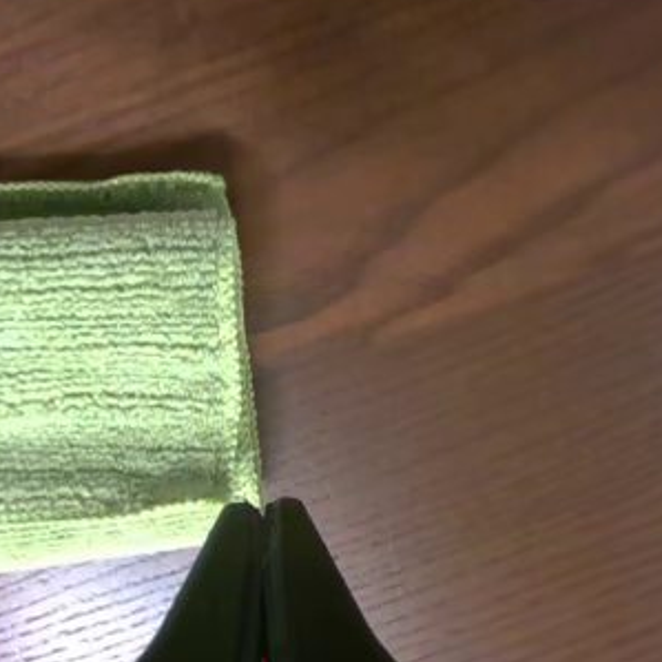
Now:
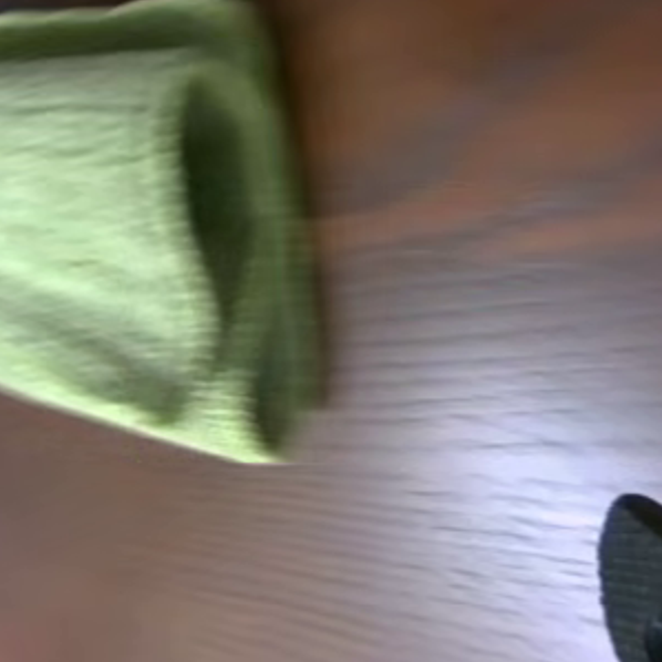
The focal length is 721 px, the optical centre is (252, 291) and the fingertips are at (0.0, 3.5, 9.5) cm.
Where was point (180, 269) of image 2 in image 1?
[224, 371]
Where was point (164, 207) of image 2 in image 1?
[222, 321]
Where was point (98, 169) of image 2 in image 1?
[152, 299]
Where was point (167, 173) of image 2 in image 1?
[230, 294]
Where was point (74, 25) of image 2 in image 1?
[57, 192]
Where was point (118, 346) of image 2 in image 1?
[122, 465]
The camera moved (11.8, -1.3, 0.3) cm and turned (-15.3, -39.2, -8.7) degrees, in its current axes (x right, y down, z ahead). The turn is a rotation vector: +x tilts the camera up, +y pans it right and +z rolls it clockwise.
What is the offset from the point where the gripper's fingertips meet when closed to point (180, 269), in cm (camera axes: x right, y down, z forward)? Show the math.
In image 1: (224, 371)
Lens distortion: small
With the camera's turn undone = (224, 371) rotated by (15.3, 39.2, 8.7) degrees = (799, 204)
Disparity in x = 799 − 180 = 619 px
Pixels from centre = 799 − 252 = 547 px
Depth = (focal length × move right − pixels from centre × move ahead) ÷ disparity = (721 × 11.8 − 547 × 0.3) ÷ 619 = (8507.8 − 164.1) ÷ 619 = 8343.7 ÷ 619 = 13.5 cm
Right of the camera = (x − centre x) × depth ÷ focal length = (180 − 252) × 13.5 ÷ 721 = -1.3 cm
Down from the camera = (y − centre y) × depth ÷ focal length = (269 − 291) × 13.5 ÷ 721 = -0.4 cm
From the fingertips = (right, down, depth) − fingertips = (-1.3, -0.4, 13.5) − (0.0, 3.5, 9.5) = (-1.3, -3.9, 4.0) cm
Between the fingers? no
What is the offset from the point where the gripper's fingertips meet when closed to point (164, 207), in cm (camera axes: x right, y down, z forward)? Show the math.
In image 1: (222, 321)
Lens distortion: small
With the camera's turn undone = (222, 321) rotated by (15.3, 39.2, 8.7) degrees = (813, 141)
Disparity in x = 813 − 164 = 649 px
Pixels from centre = 813 − 252 = 561 px
Depth = (focal length × move right − pixels from centre × move ahead) ÷ disparity = (721 × 11.8 − 561 × 0.3) ÷ 649 = (8507.8 − 168.3) ÷ 649 = 8339.5 ÷ 649 = 12.8 cm
Right of the camera = (x − centre x) × depth ÷ focal length = (164 − 252) × 12.8 ÷ 721 = -1.6 cm
Down from the camera = (y − centre y) × depth ÷ focal length = (207 − 291) × 12.8 ÷ 721 = -1.5 cm
From the fingertips = (right, down, depth) − fingertips = (-1.6, -1.5, 12.8) − (0.0, 3.5, 9.5) = (-1.6, -5.0, 3.3) cm
Between the fingers? no
